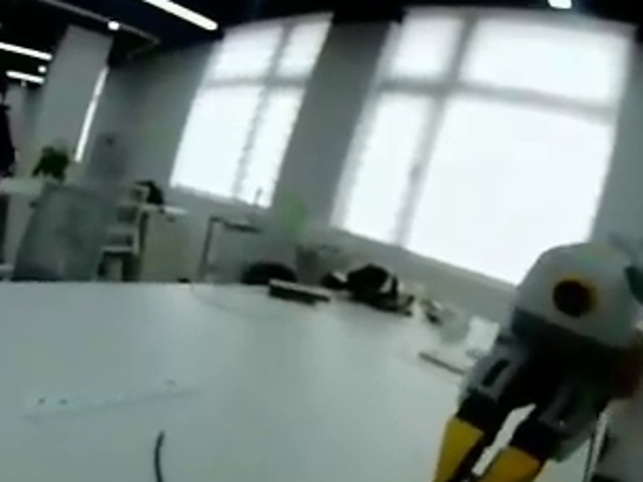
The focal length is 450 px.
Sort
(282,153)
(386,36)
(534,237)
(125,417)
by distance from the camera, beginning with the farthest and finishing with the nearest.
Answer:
1. (282,153)
2. (386,36)
3. (534,237)
4. (125,417)

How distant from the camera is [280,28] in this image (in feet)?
12.015

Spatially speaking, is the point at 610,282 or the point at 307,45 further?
the point at 307,45

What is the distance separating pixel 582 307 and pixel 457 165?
2.501 meters

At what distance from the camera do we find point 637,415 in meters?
0.251

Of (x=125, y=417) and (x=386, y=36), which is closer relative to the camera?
(x=125, y=417)

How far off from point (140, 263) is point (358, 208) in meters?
1.651

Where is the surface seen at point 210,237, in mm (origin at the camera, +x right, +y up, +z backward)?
(-849, 44, -3346)

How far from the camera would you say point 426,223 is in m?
2.671

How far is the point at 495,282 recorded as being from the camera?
7.775 ft

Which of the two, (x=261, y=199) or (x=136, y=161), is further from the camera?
(x=136, y=161)

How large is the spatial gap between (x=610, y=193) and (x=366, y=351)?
174.3cm

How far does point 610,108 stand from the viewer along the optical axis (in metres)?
2.064

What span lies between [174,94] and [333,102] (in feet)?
7.023

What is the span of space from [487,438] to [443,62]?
2897 millimetres

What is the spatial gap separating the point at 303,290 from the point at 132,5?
13.548 feet

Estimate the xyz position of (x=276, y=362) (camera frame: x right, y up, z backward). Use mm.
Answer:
(-98, -238, -880)

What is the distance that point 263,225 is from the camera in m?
3.428

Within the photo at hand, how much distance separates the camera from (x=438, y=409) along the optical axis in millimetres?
810

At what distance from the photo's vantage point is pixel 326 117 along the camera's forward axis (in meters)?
3.201

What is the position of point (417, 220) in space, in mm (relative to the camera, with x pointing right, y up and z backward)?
(583, 126, -2703)

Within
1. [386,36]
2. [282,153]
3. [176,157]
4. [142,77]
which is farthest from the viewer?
[142,77]

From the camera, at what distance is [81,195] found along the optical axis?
1468mm
